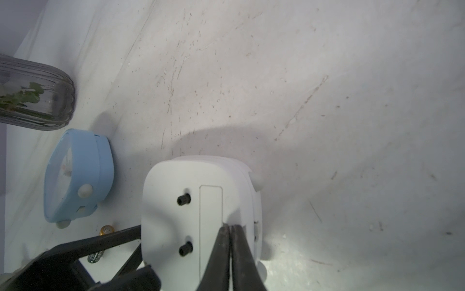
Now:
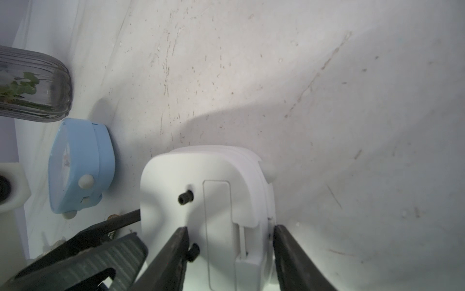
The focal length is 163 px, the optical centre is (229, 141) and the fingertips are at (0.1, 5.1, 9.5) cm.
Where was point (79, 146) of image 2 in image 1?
[81, 156]
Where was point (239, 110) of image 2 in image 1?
[235, 132]
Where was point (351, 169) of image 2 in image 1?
[328, 188]
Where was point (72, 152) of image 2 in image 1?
[74, 161]
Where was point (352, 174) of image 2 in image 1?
[330, 192]
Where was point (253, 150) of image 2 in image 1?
[245, 162]
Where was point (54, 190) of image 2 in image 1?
[50, 199]
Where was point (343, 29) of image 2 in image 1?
[321, 72]
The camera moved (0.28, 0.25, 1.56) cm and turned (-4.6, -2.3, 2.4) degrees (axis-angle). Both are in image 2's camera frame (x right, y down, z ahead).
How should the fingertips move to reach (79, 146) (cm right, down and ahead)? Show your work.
Same point in image 1: (81, 156)
Lens distortion: small
With the camera's turn undone = (81, 156) rotated by (4.6, 2.3, -2.4) degrees = (94, 148)
Shift in x = 94 - 79 = 15 px
Pixels from centre = 94 - 229 = -135 px
Depth = (focal length * move right - pixels from centre * move ahead) / shift = (163 * 0.28 - (-135) * 1.56) / 15 = (45.64 - (-210.6)) / 15 = 256.24 / 15 = 17.1 cm
Right of the camera = (x - centre x) * depth / focal length = (79 - 229) * 17.1 / 163 = -15.7 cm
Down from the camera = (y - centre y) * depth / focal length = (146 - 141) * 17.1 / 163 = 0.5 cm
From the fingertips = (right, down, depth) - fingertips = (-15.7, 0.5, 17.1) - (0.1, 5.1, 9.5) = (-15.8, -4.6, 7.6) cm
Would closing now pinch that exact spot? no
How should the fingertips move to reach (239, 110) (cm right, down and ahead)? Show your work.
Same point in image 1: (235, 132)
Lens distortion: small
With the camera's turn undone = (235, 132) rotated by (4.6, 2.3, -2.4) degrees = (241, 118)
Shift in y = 118 - 110 = 8 px, too small to triangulate
Depth ≈ 12.3 cm
Right of the camera = (x - centre x) * depth / focal length = (239 - 229) * 12.3 / 163 = 0.8 cm
Down from the camera = (y - centre y) * depth / focal length = (110 - 141) * 12.3 / 163 = -2.3 cm
From the fingertips = (right, down, depth) - fingertips = (0.8, -2.3, 12.3) - (0.1, 5.1, 9.5) = (0.7, -7.4, 2.8) cm
Would closing now pinch that exact spot? no
